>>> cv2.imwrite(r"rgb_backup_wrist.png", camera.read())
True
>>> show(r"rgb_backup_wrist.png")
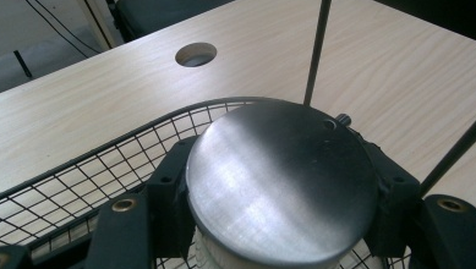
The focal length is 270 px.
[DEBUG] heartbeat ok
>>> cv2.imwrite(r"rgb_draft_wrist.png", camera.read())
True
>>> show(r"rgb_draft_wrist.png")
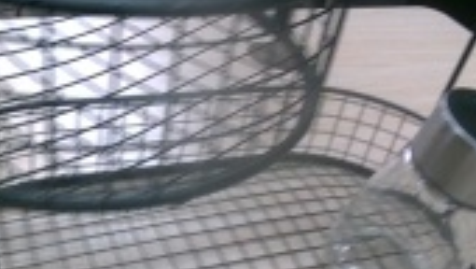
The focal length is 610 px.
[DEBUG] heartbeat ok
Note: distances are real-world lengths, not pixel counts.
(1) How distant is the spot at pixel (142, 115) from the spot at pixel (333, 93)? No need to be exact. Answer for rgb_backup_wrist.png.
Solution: around 19 cm
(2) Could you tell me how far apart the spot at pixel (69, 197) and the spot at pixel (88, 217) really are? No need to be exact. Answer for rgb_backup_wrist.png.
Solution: around 3 cm
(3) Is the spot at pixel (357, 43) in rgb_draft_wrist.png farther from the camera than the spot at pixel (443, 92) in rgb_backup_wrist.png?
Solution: yep
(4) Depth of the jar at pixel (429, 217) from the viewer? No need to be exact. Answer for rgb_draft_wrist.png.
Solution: around 26 cm
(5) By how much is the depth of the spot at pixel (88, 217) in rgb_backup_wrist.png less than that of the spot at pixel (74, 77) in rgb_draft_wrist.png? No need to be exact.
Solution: 26 cm
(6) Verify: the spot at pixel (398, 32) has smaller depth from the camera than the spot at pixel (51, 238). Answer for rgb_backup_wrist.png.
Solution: nope
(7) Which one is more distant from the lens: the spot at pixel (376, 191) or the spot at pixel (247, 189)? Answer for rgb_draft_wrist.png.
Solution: the spot at pixel (247, 189)
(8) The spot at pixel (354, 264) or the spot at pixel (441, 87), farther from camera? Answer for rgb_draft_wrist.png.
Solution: the spot at pixel (441, 87)
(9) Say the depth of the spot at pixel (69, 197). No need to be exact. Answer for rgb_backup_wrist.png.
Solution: around 21 cm
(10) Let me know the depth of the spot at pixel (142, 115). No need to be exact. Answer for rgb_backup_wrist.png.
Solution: around 26 cm
